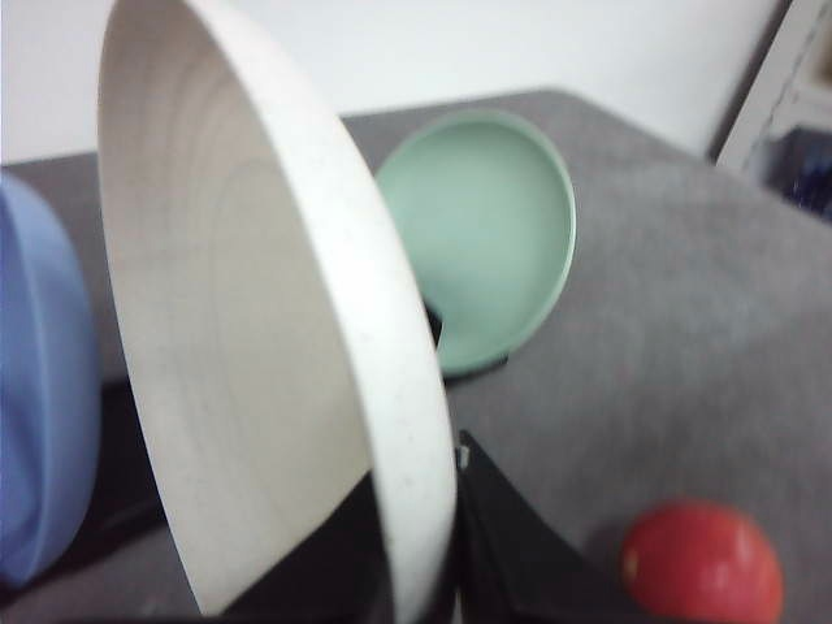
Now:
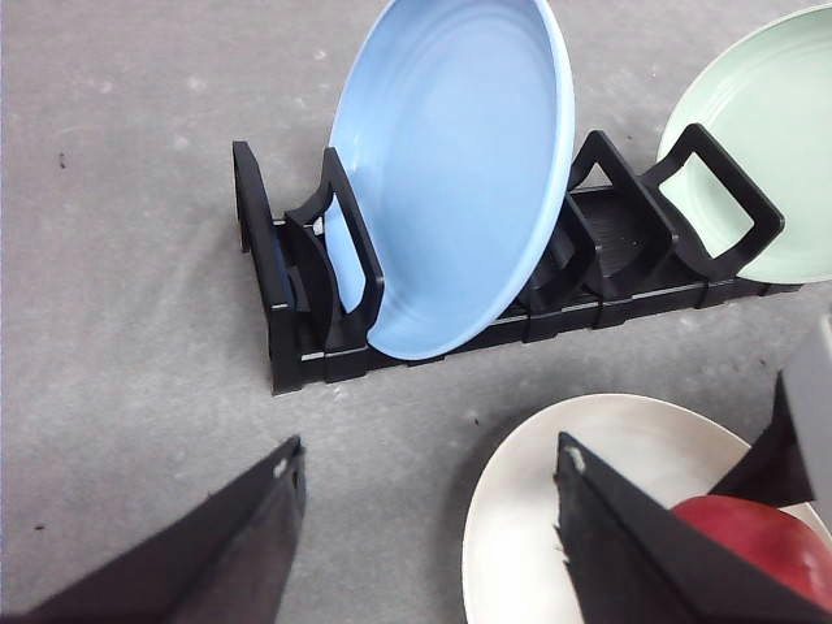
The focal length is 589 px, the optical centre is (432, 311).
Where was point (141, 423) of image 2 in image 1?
out of view
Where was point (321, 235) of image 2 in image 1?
out of view
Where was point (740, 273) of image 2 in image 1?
hidden
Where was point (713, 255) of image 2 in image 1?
hidden
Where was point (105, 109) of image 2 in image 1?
out of view
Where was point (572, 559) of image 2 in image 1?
on the gripper
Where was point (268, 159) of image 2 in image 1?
out of view
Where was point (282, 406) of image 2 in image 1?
out of view
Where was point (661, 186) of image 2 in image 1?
hidden
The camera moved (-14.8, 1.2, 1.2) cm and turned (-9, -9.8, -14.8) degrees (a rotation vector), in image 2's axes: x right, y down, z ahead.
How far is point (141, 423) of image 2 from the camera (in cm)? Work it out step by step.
Match in image 1: out of view, so can't triangulate
Estimated depth ≈ 30.7 cm
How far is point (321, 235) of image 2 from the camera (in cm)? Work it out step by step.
Match in image 1: out of view, so can't triangulate
Estimated depth ≈ 38.6 cm
